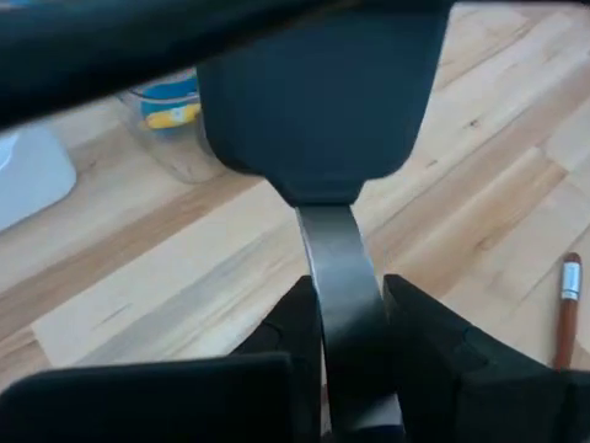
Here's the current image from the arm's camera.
### Along the viewing direction, how far away is the dark grey spatula at x=322, y=111?
[A] 0.371 m
[B] 0.733 m
[C] 0.187 m
[D] 0.095 m
[D] 0.095 m

### Tell me if pixel x=574, y=215 is farther away than pixel x=273, y=149.
[A] Yes
[B] No
[A] Yes

### Estimate the distance that separates the dark grey spatula at x=322, y=111 and pixel x=5, y=346.
[A] 1.037 m
[B] 0.683 m
[C] 0.297 m
[D] 0.450 m
[C] 0.297 m

